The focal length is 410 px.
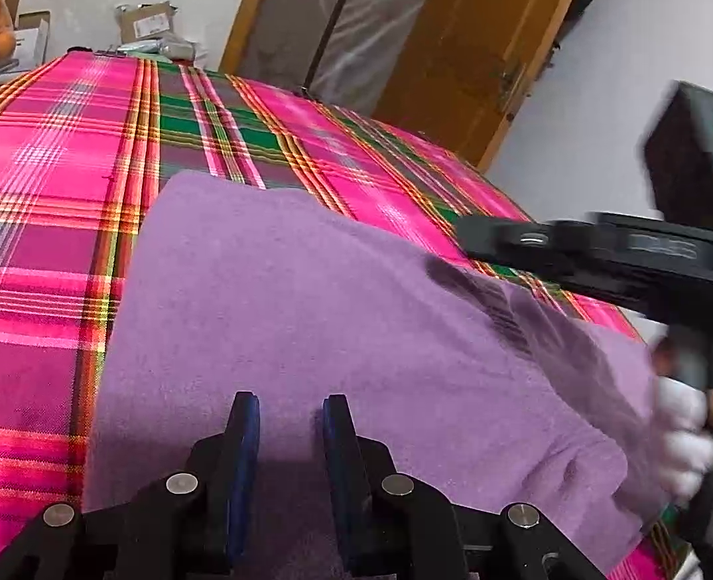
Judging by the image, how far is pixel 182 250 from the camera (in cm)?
15.6

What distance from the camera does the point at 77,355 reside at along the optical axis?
0.117 meters

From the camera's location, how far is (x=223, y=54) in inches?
55.34

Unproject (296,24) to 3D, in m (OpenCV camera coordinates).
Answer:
(-0.236, -1.260, 1.636)

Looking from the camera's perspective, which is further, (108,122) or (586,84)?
(586,84)

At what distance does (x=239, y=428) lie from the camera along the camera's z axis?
95mm

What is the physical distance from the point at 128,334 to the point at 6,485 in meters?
0.065

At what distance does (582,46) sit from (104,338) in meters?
1.597

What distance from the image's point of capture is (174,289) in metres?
0.140

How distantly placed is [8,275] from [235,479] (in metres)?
0.134

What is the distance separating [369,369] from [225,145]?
0.249m

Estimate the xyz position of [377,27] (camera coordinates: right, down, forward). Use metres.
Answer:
(0.154, -1.315, 1.759)

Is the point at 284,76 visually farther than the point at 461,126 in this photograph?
Yes

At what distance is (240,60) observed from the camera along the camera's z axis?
1.494 meters

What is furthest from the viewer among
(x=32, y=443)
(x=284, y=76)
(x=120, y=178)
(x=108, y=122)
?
(x=284, y=76)

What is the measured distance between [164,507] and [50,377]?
7.9 centimetres

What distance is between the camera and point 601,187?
1.064 meters

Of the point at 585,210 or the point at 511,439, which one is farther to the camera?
the point at 585,210

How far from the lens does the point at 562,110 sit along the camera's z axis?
1.197m

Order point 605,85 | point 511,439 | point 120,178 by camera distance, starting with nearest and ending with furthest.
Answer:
point 511,439 < point 120,178 < point 605,85

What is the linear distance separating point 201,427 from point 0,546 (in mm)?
72

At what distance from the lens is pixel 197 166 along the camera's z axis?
26.6cm

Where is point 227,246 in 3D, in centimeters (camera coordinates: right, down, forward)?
(-5.5, -1.9, 17.1)
